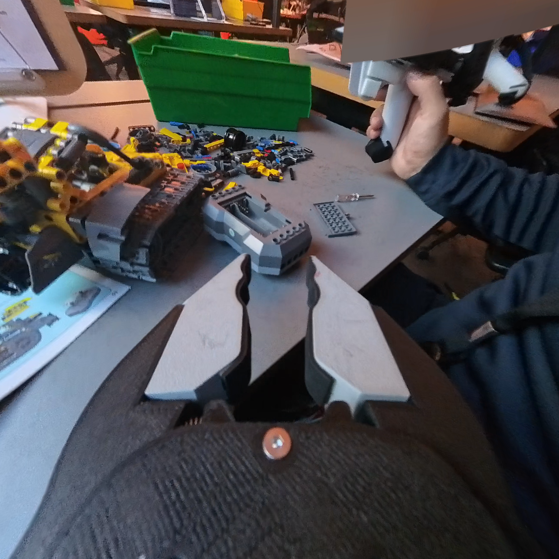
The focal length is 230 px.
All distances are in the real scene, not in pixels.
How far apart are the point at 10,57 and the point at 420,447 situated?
1.698 ft

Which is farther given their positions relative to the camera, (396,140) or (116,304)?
(396,140)

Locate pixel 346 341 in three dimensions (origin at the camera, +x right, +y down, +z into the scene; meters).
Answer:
(0.022, 0.021, 0.078)

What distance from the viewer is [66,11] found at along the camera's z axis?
42.52 inches

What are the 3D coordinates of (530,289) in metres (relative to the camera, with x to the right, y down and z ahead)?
(0.214, 0.009, 0.199)

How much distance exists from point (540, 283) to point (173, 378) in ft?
0.92

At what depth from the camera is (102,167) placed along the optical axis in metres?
0.19

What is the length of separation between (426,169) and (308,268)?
0.30 m

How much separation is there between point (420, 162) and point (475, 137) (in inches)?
6.42

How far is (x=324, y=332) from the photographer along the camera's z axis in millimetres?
82

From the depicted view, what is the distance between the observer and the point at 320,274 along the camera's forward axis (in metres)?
0.11

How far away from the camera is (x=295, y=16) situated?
12.265 feet

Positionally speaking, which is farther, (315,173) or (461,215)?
(315,173)

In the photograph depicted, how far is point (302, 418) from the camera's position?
0.534 ft

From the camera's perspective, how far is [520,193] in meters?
0.28

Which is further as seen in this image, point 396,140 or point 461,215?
point 396,140

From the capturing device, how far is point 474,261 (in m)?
1.33
